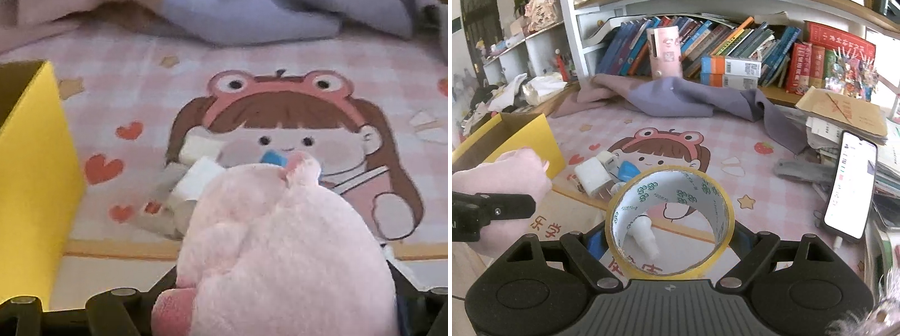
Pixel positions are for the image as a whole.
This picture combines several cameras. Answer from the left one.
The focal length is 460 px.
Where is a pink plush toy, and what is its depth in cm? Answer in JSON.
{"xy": [285, 277], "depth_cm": 9.6}
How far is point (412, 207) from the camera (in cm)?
35.3
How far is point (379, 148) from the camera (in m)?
0.400
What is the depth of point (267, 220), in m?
0.103
